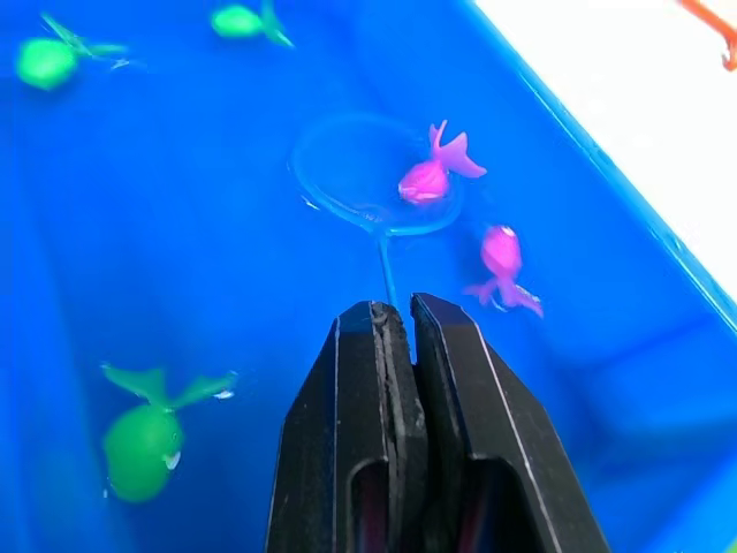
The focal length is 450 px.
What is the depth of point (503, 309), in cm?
16.8
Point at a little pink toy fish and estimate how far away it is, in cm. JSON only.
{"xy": [423, 184], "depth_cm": 18.1}
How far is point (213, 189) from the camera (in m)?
0.168
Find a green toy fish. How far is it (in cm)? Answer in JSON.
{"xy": [142, 444], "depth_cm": 11.2}
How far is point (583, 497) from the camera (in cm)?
5.5
